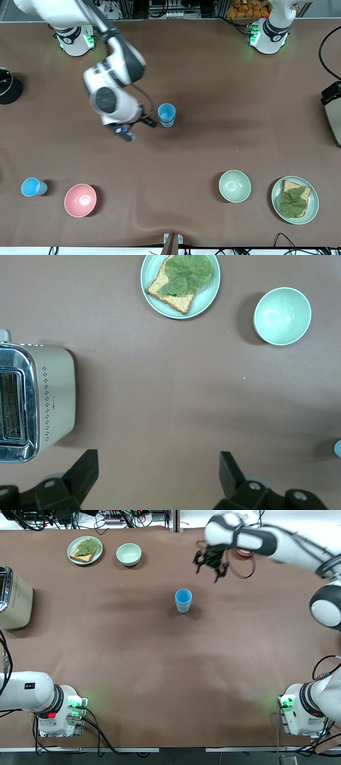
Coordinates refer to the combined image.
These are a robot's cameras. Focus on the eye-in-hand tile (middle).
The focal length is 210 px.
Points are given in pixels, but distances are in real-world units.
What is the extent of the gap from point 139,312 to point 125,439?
0.362 metres

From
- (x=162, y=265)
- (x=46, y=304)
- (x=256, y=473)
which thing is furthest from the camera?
(x=256, y=473)

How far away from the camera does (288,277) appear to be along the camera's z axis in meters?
0.525

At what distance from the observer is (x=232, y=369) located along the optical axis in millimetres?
565

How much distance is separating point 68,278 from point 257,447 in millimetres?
702

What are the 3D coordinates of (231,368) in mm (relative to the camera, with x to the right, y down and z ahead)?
(162, -45, 564)

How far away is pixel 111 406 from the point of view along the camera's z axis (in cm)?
59.1

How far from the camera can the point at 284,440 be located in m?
0.590

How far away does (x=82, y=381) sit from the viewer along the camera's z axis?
1.909 feet

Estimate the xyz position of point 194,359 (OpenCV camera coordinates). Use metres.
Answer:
(0.060, -0.069, 0.563)

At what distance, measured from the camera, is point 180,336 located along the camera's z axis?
55.5cm

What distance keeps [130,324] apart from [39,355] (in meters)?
0.230

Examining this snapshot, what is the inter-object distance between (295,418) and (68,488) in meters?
0.621

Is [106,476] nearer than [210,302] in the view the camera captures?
No

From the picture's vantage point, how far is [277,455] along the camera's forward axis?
598 millimetres

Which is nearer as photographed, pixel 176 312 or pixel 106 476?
pixel 176 312

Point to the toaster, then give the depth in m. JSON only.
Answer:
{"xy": [37, 403], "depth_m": 0.415}

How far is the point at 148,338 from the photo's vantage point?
0.559 metres
